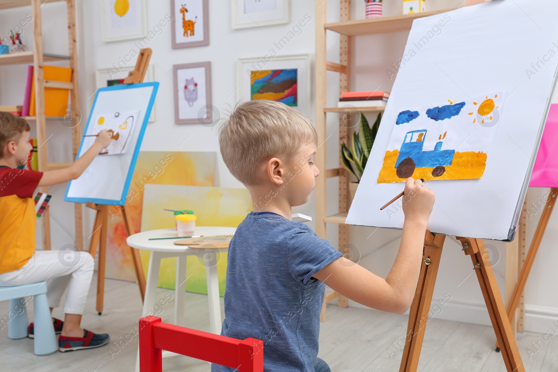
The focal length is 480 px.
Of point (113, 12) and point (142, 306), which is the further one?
point (113, 12)

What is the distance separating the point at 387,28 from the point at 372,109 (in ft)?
1.68

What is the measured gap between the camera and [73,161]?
3.81m

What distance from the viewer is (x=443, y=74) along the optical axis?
157 cm

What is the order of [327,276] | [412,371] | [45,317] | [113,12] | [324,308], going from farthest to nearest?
[113,12] > [324,308] > [45,317] > [412,371] > [327,276]

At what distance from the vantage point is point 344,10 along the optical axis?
2701 mm

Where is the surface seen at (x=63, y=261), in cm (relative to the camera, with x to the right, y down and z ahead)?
(-101, 36, 225)

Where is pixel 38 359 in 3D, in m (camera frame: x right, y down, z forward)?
(-1.10, 0.79, 2.18)

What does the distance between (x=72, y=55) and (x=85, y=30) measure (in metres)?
0.25

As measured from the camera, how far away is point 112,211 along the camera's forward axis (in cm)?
352

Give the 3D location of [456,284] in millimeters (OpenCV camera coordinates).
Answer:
(973, 539, 2619)

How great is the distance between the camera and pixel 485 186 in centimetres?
128

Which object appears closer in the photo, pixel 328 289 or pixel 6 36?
pixel 328 289

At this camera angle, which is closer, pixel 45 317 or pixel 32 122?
pixel 45 317

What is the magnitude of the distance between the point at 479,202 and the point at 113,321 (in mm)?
2132

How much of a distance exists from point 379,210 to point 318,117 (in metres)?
1.26

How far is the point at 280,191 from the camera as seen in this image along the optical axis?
3.37 ft

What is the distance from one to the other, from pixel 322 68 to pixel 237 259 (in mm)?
1725

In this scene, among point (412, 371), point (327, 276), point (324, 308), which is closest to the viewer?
point (327, 276)

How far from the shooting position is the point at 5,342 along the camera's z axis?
7.79 feet

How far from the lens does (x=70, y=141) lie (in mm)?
3781

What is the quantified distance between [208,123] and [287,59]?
0.73 m

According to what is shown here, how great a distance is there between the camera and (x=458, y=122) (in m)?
1.45
